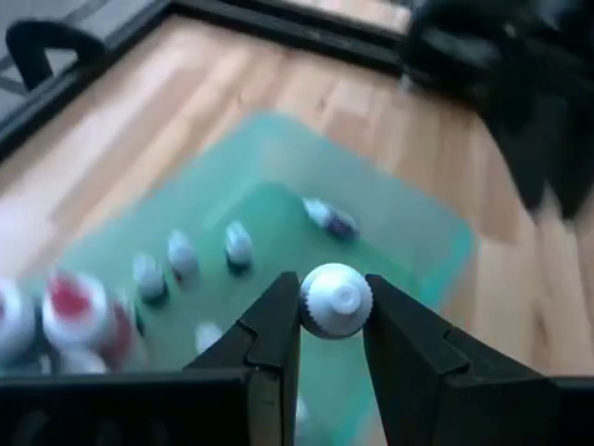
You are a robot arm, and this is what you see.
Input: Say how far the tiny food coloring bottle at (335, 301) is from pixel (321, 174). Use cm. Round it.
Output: about 29 cm
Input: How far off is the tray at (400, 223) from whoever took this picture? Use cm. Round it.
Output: about 35 cm
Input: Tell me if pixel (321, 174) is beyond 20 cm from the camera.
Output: yes
